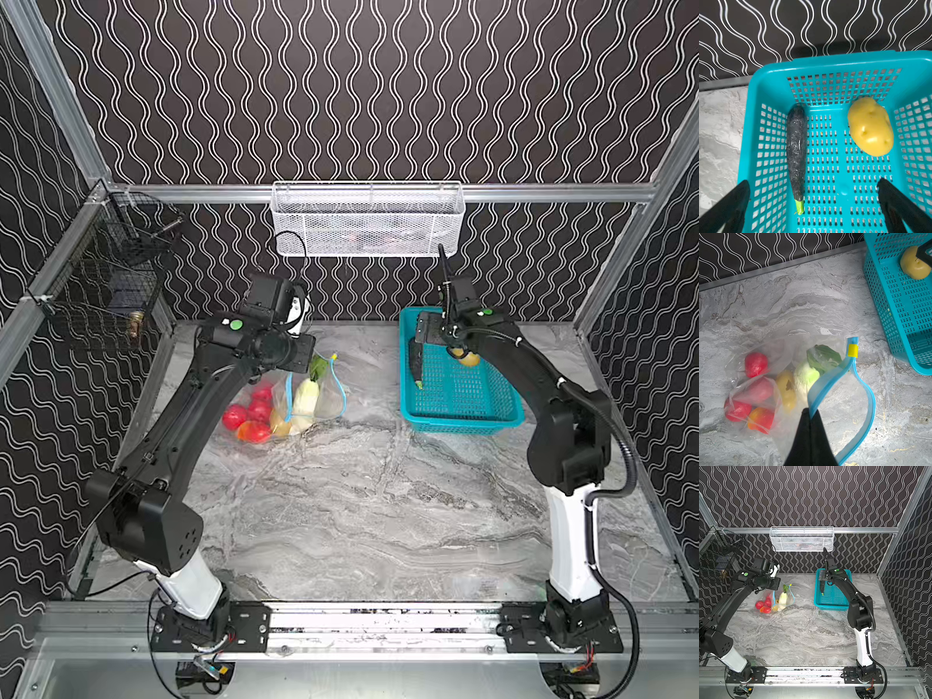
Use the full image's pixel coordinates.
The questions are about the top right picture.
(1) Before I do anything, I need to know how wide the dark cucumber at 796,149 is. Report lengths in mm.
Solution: 32 millimetres
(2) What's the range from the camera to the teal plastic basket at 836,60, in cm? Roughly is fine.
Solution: That's 18 centimetres.
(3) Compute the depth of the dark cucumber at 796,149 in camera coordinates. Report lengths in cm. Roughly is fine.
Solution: Depth: 22 centimetres.
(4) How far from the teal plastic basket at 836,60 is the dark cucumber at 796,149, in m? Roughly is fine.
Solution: ~0.15 metres
